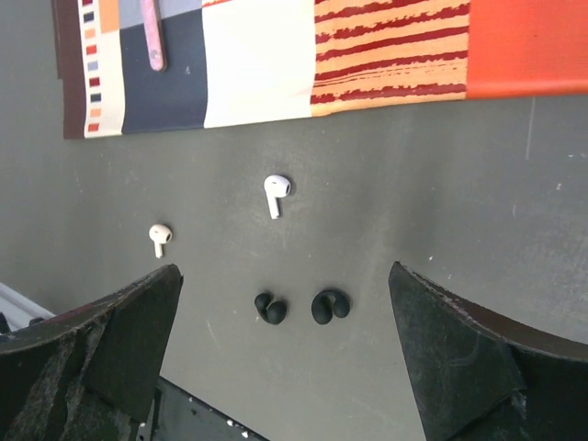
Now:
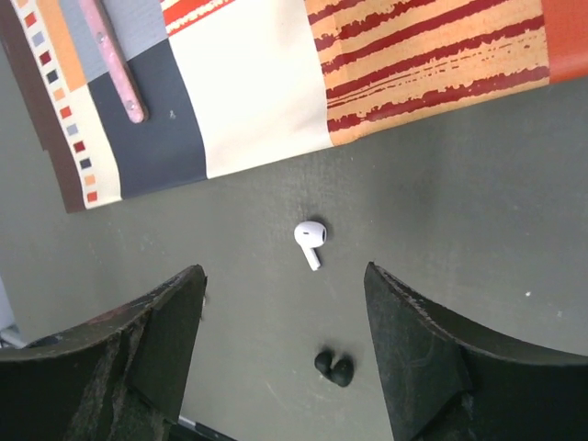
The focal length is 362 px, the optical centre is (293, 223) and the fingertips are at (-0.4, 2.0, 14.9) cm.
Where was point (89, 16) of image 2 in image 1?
out of view
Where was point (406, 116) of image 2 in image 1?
[368, 101]
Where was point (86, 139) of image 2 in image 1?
[103, 76]
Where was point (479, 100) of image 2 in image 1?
[419, 100]
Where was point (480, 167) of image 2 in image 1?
[413, 152]
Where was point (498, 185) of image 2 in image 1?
[424, 169]
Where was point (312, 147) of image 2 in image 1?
[295, 115]
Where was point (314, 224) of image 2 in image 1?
[282, 178]
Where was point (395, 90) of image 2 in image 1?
[364, 81]
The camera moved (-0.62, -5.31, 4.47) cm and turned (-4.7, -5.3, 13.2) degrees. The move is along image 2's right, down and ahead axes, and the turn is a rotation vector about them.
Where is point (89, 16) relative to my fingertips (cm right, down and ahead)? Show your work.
In image 1: out of view, so can't triangulate
Depth ≈ 23.3 cm
Right of the camera ≈ -13.4 cm
Down from the camera ≈ -13.6 cm
Offset = (right, down, depth) - fingertips = (-13.4, -13.6, 23.3) - (-0.4, 2.0, 14.9) = (-13.0, -15.6, 8.4) cm
If I closed now, would that point be between the fingertips? no
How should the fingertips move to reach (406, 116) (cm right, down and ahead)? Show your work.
In image 1: (368, 101)
Lens distortion: small
Corrected for the turn = (368, 101) rotated by (4.7, 5.3, -13.2) degrees = (371, 45)
Disparity in y = 45 - 116 = -71 px
Pixels from centre = 45 - 223 = -178 px
Depth = (focal length × move down - pixels from centre × move ahead) / disparity = (362 × (-5.31) - (-178) × 4.47) / (-71) = (-1922.22 - (-795.66)) / (-71) = -1126.56 / (-71) = 15.9 cm
Right of the camera = (x - centre x) × depth / focal length = (406 - 293) × 15.9 / 362 = 5.0 cm
Down from the camera = (y - centre y) × depth / focal length = (116 - 223) × 15.9 / 362 = -4.7 cm
Offset = (right, down, depth) - fingertips = (5.0, -4.7, 15.9) - (-0.4, 2.0, 14.9) = (5.4, -6.7, 1.0) cm
If I closed now, would that point be between the fingertips? no
